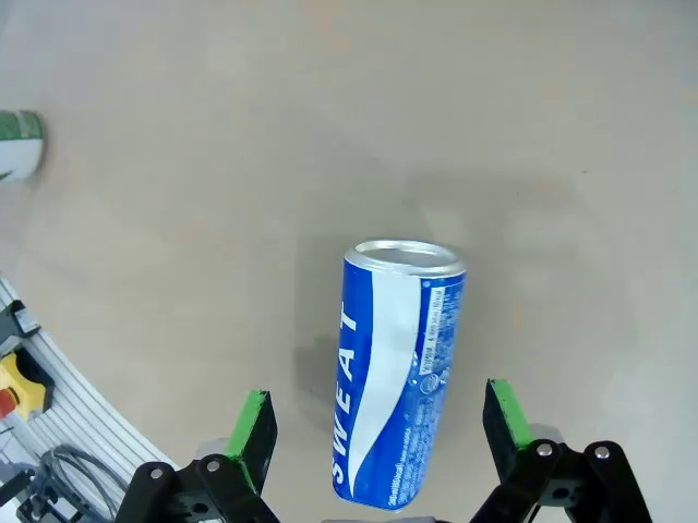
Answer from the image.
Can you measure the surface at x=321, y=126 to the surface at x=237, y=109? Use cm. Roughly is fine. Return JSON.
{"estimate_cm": 4}
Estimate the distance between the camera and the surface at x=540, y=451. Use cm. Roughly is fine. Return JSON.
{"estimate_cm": 9}
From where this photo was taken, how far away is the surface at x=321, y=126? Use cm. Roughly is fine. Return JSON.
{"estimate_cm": 17}
